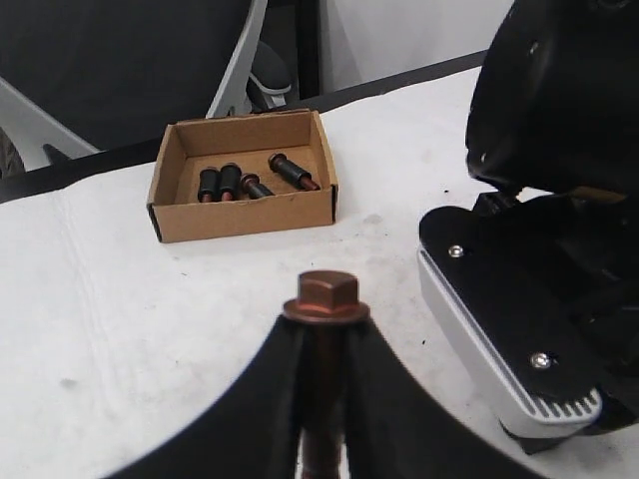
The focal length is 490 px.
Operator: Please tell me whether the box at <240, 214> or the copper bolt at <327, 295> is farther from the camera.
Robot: box
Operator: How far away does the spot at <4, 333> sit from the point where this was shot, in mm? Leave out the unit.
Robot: 338
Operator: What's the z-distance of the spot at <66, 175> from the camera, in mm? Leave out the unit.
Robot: 513
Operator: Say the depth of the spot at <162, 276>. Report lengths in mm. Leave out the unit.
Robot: 378
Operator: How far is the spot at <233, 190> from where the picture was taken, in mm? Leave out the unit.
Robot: 450
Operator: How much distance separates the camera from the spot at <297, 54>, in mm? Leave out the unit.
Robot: 1503
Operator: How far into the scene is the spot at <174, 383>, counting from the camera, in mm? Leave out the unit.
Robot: 299
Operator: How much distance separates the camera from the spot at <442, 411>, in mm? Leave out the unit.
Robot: 77
